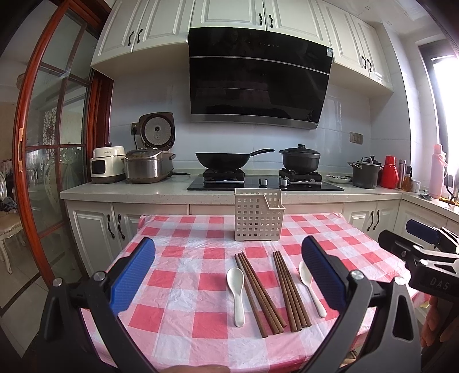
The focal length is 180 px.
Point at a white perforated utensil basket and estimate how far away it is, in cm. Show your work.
Location: (258, 215)
Opposite edges: (234, 214), (283, 214)
Size in pixels = 283 - 234 = 49 px
Physical size: about 14.3 cm
Depth = focal length * physical size / size in pixels = 180 * 14.3 / 49 = 52.5 cm
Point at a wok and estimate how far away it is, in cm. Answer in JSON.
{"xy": [223, 159], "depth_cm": 86.2}
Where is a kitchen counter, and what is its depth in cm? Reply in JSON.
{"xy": [143, 189], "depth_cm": 76.6}
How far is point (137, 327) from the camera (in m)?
0.194
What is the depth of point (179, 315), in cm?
24.0
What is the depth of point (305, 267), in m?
0.349
